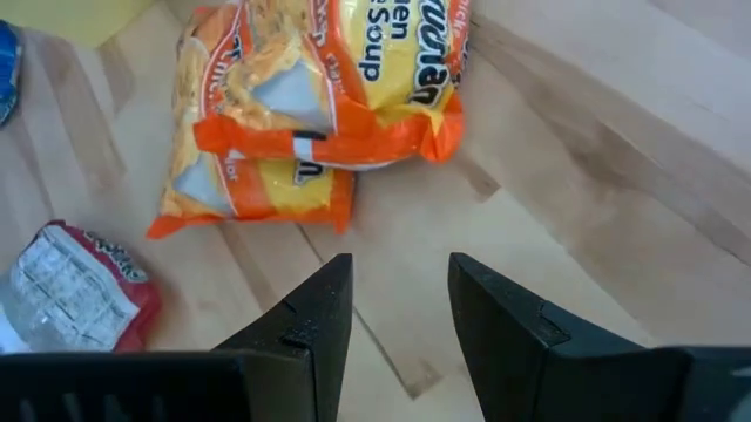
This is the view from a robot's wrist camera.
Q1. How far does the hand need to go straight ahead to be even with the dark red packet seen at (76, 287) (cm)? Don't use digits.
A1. ten centimetres

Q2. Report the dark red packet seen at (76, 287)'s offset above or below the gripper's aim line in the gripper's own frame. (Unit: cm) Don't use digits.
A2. down seven centimetres

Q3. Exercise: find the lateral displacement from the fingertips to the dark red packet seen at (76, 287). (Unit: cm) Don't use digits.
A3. left nineteen centimetres

